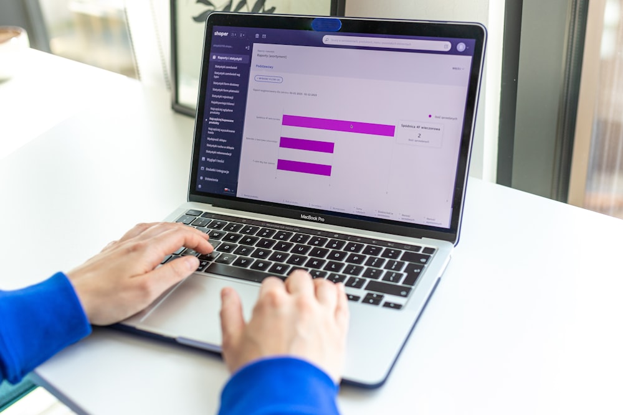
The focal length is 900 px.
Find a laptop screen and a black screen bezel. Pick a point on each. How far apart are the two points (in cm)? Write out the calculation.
Laptop screen: pixel (335, 122), depth ~ 93.0 cm
Black screen bezel: pixel (370, 30), depth ~ 91.5 cm
Difference across the image ~ 10.0 cm
Depth difference = 93.0 - 91.5 = 1.5 cm
Straight-line distance = sqrt(difference across the image**2 + depth difference**2) = sqrt(10.0**2 + 1.5**2) = 10.1 cm
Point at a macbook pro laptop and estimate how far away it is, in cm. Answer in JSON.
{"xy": [327, 172], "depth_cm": 93.6}
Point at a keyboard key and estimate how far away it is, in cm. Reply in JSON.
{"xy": [237, 272], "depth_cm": 86.1}
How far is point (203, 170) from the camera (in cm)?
98.7
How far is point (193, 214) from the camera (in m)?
0.98
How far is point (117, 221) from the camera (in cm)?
102.6
